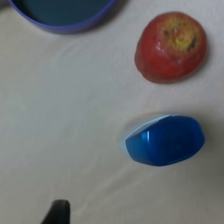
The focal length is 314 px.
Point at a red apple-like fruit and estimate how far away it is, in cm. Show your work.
Pixel: (171, 47)
Endpoints: (156, 82), (187, 15)
Size in pixels = √((187 − 156)² + (82 − 15)²) = 74 px
Physical size ≈ 8.0 cm
Depth = focal length × physical size / size in pixels = 314 × 8.0 / 74 = 33.9 cm
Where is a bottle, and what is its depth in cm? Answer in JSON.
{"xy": [165, 140], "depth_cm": 22.8}
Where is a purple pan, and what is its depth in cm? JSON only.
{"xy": [65, 26], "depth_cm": 36.7}
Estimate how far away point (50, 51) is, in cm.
40.5
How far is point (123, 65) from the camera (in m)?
0.394
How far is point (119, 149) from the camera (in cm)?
39.4
